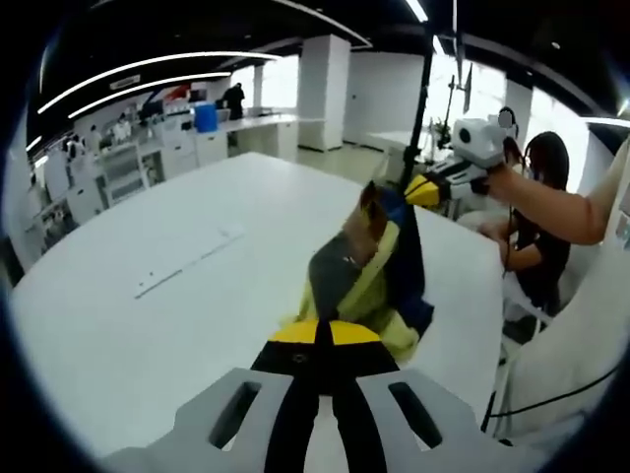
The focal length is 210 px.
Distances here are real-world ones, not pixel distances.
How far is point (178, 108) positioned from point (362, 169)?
509.3cm

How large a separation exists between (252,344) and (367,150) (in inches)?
185.22

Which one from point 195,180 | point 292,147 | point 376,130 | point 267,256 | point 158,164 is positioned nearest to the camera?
point 267,256

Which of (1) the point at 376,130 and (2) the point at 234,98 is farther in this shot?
(1) the point at 376,130

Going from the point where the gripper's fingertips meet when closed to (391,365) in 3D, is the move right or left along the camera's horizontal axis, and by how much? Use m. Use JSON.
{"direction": "right", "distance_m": 0.029}

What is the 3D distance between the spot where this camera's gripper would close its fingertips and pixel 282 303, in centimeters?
20.2

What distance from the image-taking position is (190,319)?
256mm

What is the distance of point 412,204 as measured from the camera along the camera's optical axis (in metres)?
0.282

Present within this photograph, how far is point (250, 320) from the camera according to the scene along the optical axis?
27.5 cm

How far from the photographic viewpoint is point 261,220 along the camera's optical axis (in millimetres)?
488

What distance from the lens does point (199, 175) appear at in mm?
732

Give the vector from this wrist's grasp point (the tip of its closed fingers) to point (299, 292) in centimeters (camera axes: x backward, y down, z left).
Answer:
(-20.3, 4.5, 3.6)

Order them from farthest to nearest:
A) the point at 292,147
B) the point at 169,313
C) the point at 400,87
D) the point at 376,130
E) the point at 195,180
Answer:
the point at 376,130 → the point at 400,87 → the point at 292,147 → the point at 195,180 → the point at 169,313

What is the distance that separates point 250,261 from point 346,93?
4.471m

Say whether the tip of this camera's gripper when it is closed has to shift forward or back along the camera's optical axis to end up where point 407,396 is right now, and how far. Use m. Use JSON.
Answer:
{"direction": "back", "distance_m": 0.075}

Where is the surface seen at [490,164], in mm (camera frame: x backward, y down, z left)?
(-219, -101, -244)

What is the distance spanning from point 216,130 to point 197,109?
38.8 centimetres

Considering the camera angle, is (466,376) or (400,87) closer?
(466,376)

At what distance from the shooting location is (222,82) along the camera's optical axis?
4.875 meters

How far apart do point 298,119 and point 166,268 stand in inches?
121.79

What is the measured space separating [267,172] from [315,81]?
12.143 feet

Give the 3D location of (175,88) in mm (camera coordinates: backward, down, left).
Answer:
(-3617, -4027, 4111)

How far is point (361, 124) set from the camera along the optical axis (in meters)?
4.226

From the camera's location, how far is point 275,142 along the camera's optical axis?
2.673m

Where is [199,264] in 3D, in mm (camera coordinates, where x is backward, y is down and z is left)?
(-352, 61, 242)

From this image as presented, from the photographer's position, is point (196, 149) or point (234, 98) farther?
point (234, 98)

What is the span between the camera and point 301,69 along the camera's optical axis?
10.736ft
